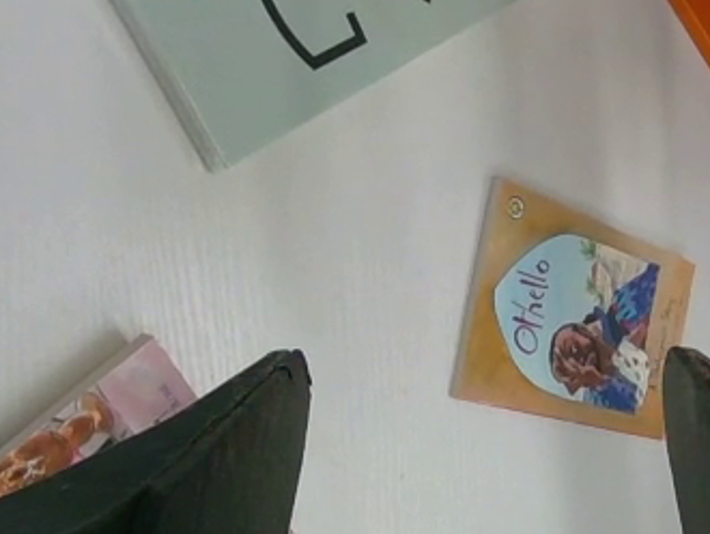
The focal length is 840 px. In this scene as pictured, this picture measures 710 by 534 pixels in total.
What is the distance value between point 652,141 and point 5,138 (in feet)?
1.361

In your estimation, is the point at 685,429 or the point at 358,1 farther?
the point at 358,1

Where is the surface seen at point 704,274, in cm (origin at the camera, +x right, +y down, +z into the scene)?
(26.3, 0.6, 60.5)

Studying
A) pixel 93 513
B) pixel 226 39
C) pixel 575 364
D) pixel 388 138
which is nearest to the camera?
pixel 93 513

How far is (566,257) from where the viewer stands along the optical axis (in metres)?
0.520

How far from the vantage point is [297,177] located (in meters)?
0.419

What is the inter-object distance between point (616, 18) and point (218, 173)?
31.2 centimetres

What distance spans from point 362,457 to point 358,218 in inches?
4.86

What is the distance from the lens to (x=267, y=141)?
39.4 cm

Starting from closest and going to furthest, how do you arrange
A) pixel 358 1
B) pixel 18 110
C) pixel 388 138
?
1. pixel 18 110
2. pixel 358 1
3. pixel 388 138

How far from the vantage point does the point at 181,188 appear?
0.388 metres

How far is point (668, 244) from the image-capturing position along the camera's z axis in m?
0.582

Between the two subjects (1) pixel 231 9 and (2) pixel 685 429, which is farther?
(1) pixel 231 9

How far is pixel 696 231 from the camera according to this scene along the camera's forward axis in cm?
60.1

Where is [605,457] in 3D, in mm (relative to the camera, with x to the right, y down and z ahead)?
(166, 127, 542)

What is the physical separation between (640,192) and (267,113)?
0.293 m

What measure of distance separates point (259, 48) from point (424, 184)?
0.397 ft

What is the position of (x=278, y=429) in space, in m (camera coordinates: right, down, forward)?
(-0.011, 0.025, 0.132)

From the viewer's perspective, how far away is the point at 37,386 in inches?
13.99

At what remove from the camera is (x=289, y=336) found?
0.417m

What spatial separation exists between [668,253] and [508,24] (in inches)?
8.07

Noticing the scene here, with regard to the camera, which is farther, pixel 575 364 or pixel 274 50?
pixel 575 364

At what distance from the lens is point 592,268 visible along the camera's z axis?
533 mm
